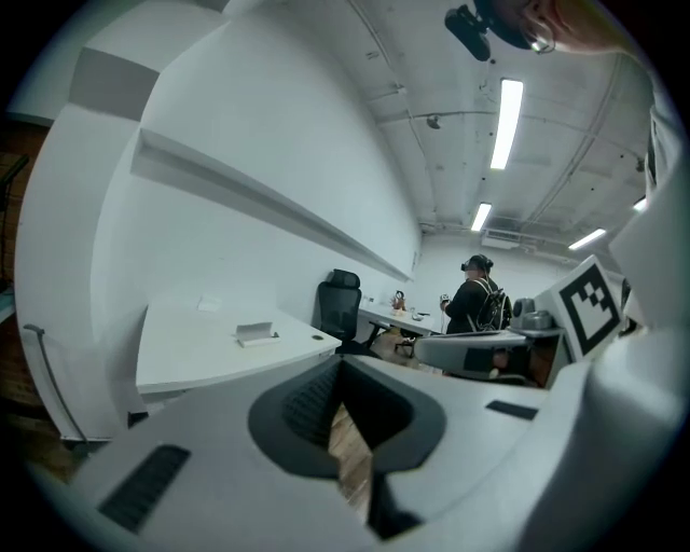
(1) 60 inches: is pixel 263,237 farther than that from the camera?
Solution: Nope
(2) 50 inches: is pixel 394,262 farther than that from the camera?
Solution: Yep
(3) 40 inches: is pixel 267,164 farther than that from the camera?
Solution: Nope
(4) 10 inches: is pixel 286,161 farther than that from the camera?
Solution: Yep
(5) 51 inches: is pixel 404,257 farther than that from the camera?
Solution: Yep
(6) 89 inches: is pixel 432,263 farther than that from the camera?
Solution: Yep
